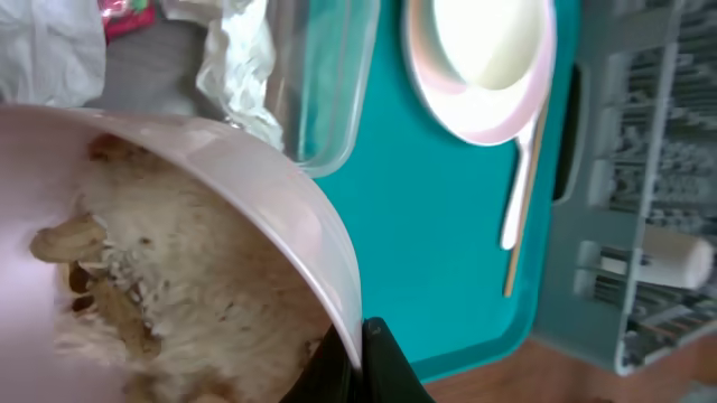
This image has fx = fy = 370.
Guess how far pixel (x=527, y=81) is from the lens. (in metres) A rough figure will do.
0.36 m.
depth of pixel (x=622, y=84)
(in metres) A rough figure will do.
0.35 m.
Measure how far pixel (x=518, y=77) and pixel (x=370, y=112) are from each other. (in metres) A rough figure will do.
0.13 m.
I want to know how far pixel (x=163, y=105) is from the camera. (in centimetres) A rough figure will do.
20 cm.
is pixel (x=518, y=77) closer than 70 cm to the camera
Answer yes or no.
Yes.
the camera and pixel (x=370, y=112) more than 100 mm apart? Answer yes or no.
Yes.
